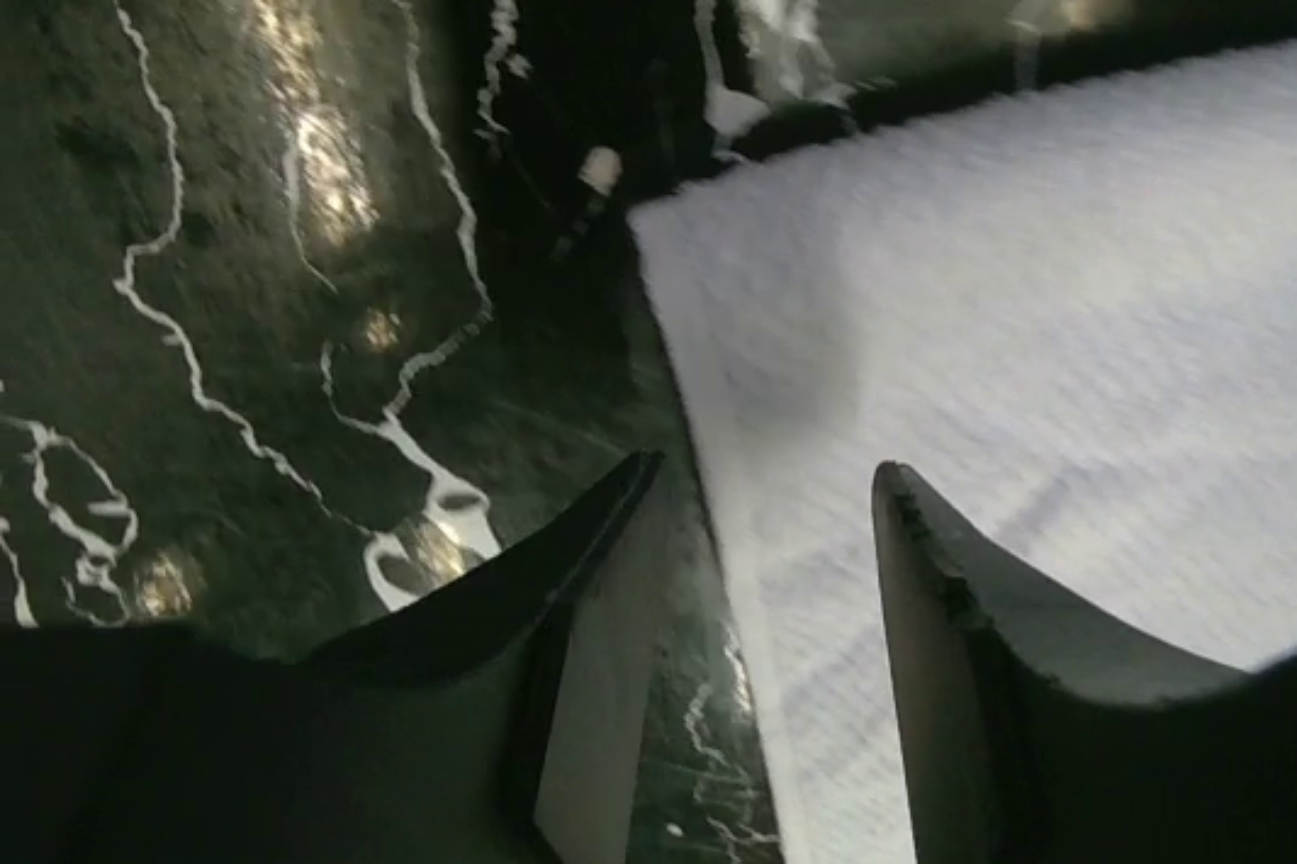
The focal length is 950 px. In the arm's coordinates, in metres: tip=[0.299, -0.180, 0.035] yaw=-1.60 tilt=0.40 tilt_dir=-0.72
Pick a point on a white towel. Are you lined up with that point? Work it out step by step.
White towel: pixel (1203, 322)
Spot straight below the gripper: (733, 394)
Offset right in the picture ≈ 0.091 m
Offset up in the picture ≈ 0.007 m
Picture right, in the arm's axes = (cos(yaw), sin(yaw)) = (cos(-1.60), sin(-1.60)) = (-0.029, -1.000)
Picture up, in the arm's axes = (-sin(yaw), cos(yaw)) = (1.000, -0.029)
Move = offset right × picture right + offset up × picture up = 0.091 × (-0.029, -1.000) + 0.007 × (1.000, -0.029) = (0.004, -0.091) m
Target = tip + move = (0.299, -0.180) + (0.004, -0.091) = (0.303, -0.271) m
Length of the move = √(0.004² + (-0.091)²) = 0.091 m
Lined up (within 0.02 m)? 0.091 ≥ 0.02, so no
